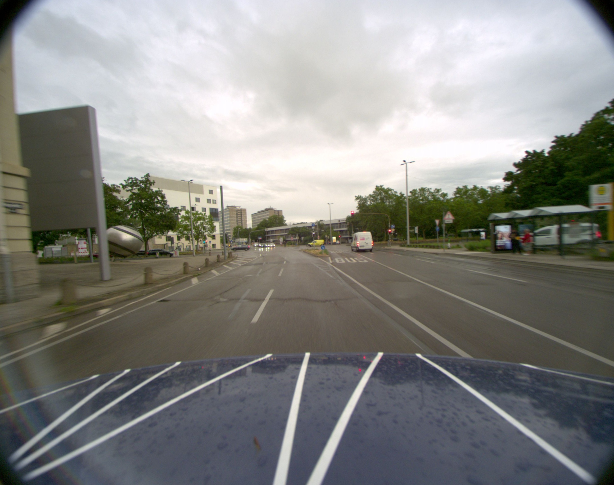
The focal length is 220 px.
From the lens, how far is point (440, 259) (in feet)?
54.7

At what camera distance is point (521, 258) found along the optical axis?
1291 centimetres

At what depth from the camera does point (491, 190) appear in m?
60.5

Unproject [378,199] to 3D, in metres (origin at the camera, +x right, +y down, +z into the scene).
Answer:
(19.01, -12.06, 58.00)

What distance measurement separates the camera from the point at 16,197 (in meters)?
6.55

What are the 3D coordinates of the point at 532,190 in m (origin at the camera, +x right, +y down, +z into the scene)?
(38.06, -9.16, 36.65)

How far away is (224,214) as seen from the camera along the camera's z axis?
2355cm

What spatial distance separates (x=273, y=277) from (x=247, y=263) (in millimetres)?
9985

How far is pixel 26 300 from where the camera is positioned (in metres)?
6.64

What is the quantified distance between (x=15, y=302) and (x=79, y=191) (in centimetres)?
574

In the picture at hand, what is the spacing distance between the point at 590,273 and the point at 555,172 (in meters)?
34.9

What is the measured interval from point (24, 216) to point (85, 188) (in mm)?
3871

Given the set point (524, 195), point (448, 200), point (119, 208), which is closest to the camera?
point (119, 208)

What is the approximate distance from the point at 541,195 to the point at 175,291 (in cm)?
4563

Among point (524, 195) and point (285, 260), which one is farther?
point (524, 195)

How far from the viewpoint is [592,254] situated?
10030mm

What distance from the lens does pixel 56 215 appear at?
10.1m

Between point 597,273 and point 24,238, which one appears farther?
point 597,273

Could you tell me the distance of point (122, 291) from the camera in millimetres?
8212

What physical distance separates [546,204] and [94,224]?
48116 mm

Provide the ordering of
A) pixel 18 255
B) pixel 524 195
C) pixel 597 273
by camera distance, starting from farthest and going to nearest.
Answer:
pixel 524 195 → pixel 597 273 → pixel 18 255

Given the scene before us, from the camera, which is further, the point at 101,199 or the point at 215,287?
the point at 101,199

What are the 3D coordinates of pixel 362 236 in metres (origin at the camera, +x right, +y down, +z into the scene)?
(6.88, -1.03, 27.35)
